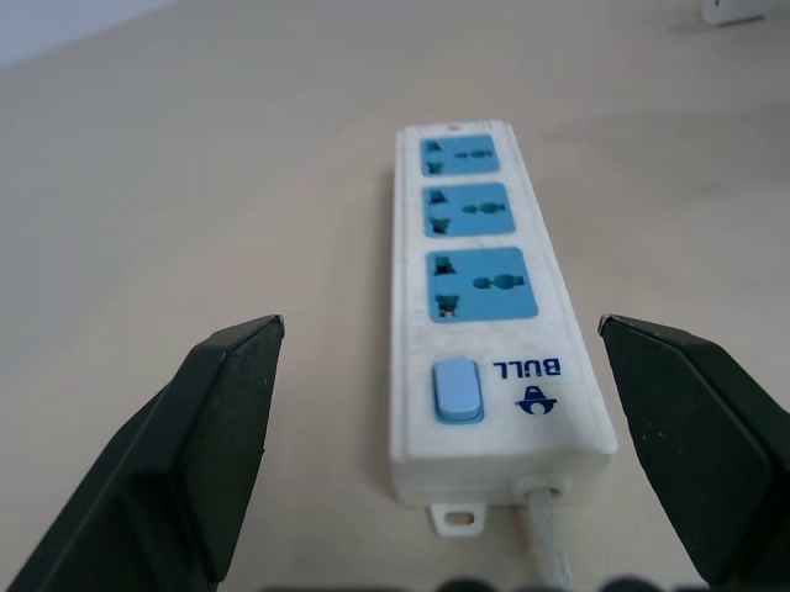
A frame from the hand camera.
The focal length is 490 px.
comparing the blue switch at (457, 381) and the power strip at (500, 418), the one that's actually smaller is the blue switch.
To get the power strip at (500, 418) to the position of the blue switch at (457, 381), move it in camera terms 10 mm left, 9 mm up and 5 mm forward.
